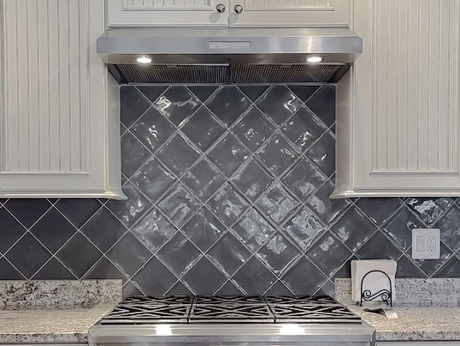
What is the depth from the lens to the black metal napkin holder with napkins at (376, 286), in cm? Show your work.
Opposite edges: (373, 259), (373, 304)
Real span parallel to the image plane ≈ 19.4 cm
Span in pixels = 304 - 259 = 45 px
Focal length ≈ 530 px
Distance = focal length × real span / span in pixels = 530 × 19.4 / 45 = 228.5 cm
